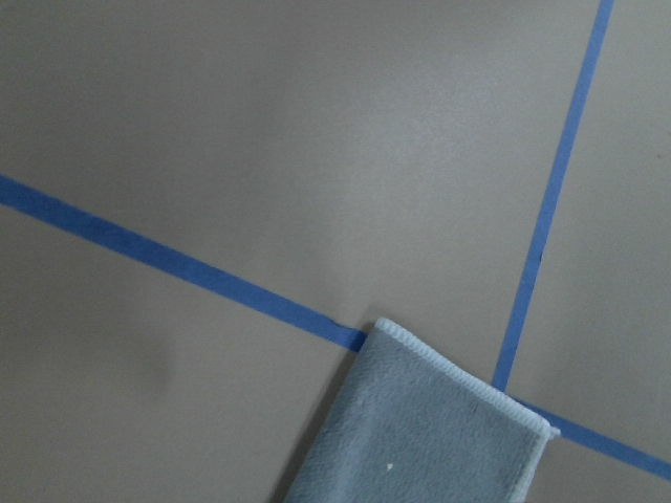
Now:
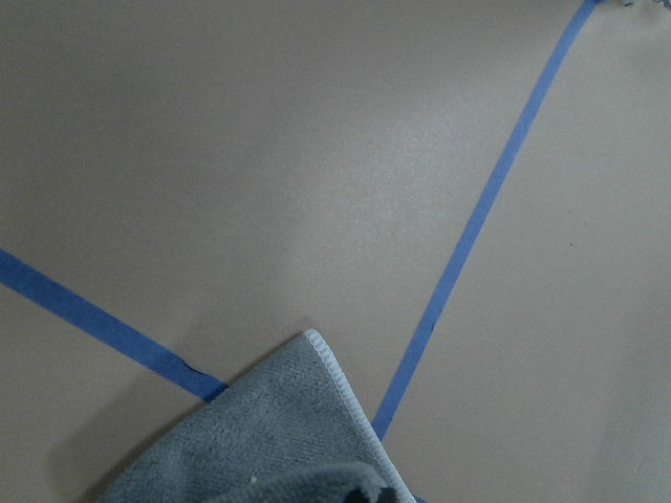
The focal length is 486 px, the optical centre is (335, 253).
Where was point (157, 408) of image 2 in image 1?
[318, 364]
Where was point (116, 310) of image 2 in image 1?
[269, 285]
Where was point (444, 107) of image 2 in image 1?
[517, 43]
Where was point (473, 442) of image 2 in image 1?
[593, 359]
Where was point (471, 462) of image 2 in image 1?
[594, 377]
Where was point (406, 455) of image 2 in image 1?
[534, 378]
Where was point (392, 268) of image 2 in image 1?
[495, 208]
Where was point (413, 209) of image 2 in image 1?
[505, 148]
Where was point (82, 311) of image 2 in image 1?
[242, 290]
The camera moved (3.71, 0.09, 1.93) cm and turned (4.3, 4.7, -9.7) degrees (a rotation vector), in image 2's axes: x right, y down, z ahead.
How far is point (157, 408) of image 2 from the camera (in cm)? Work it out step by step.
Match in image 1: (318, 364)
Lens distortion: small
Without the rotation = (318, 364) rotated by (-4.3, -4.7, 9.7) degrees = (255, 396)
Disparity in x = 255 - 157 = 98 px
Pixels from centre = 255 - 335 = -80 px
Depth = (focal length * move right - pixels from centre * move ahead) / disparity = (486 * 3.71 - (-80) * 1.93) / 98 = (1803.06 - (-154.4)) / 98 = 1957.46 / 98 = 20.0 cm
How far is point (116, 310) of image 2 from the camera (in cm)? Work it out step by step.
Match in image 1: (269, 285)
Lens distortion: small
Without the rotation = (269, 285) rotated by (-4.3, -4.7, 9.7) degrees = (220, 307)
Disparity in x = 220 - 116 = 104 px
Pixels from centre = 220 - 335 = -115 px
Depth = (focal length * move right - pixels from centre * move ahead) / disparity = (486 * 3.71 - (-115) * 1.93) / 104 = (1803.06 - (-221.95)) / 104 = 2025.01 / 104 = 19.5 cm
